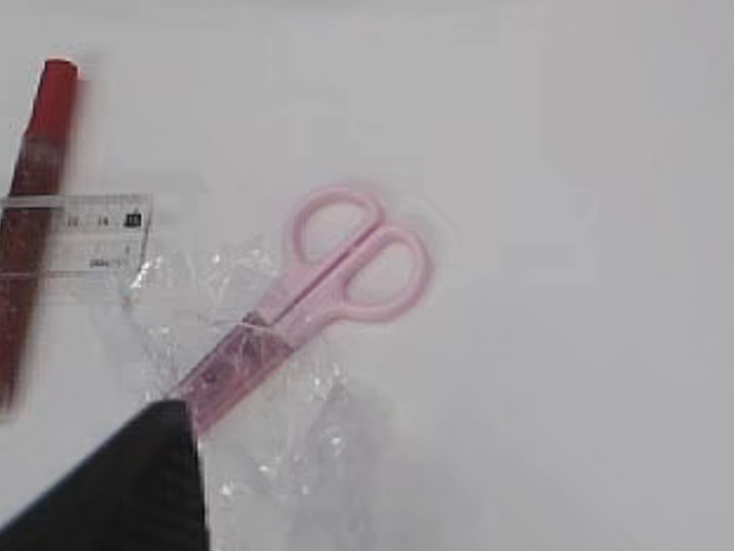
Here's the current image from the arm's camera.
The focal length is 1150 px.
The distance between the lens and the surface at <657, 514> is 33 cm.
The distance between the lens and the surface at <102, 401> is 38 cm.
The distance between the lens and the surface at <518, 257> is 37 cm.
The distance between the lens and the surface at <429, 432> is 35 cm.
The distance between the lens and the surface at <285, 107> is 42 cm.
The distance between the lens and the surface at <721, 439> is 34 cm.
